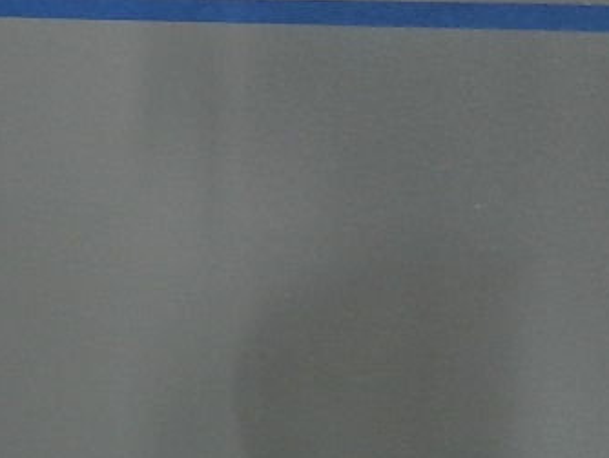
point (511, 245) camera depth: 32.6cm
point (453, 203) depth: 32.8cm
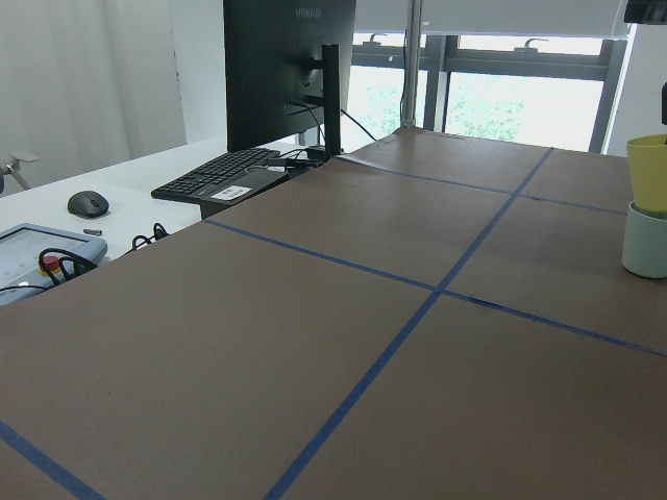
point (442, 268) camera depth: 64.1cm
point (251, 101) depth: 94.4cm
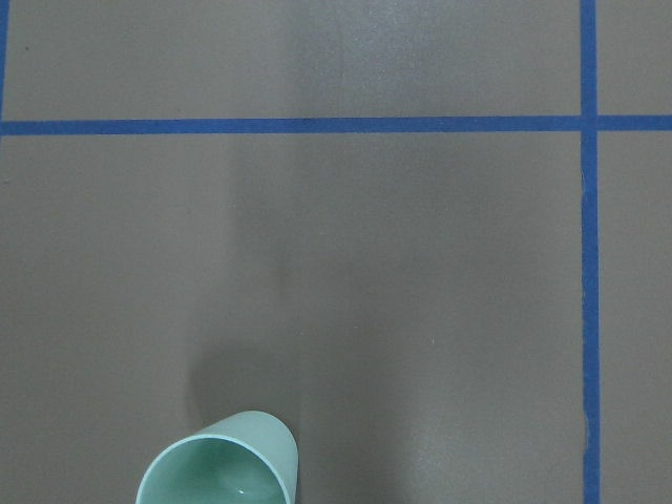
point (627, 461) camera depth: 30.0cm
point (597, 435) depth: 30.1cm
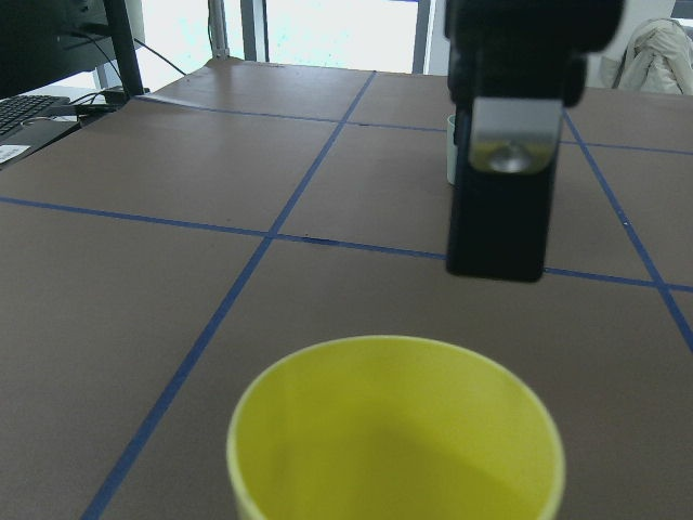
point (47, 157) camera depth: 70.8cm
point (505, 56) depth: 9.8cm
